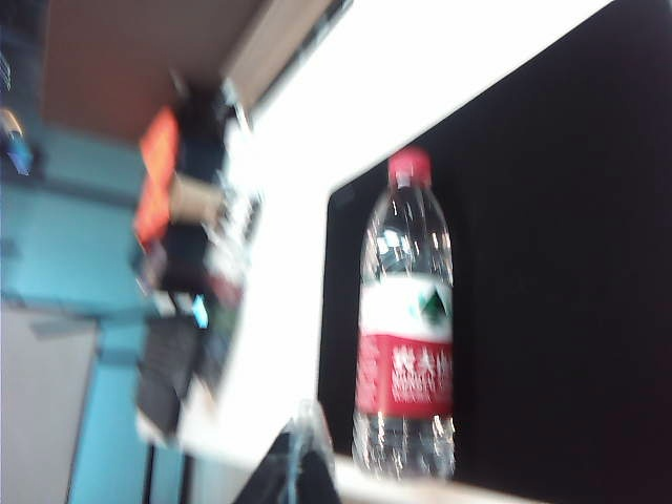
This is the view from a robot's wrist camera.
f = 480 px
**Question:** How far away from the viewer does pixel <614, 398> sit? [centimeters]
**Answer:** Around 23.9 centimeters.

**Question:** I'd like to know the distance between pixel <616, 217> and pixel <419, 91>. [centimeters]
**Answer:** ~23.0 centimeters

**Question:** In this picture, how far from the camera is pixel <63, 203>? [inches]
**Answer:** It's roughly 134.5 inches from the lens.

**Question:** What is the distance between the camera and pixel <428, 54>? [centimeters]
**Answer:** Estimated at 43.1 centimeters.

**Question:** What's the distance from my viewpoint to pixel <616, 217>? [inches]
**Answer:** About 10.0 inches.

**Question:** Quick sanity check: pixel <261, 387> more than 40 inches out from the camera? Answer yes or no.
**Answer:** no

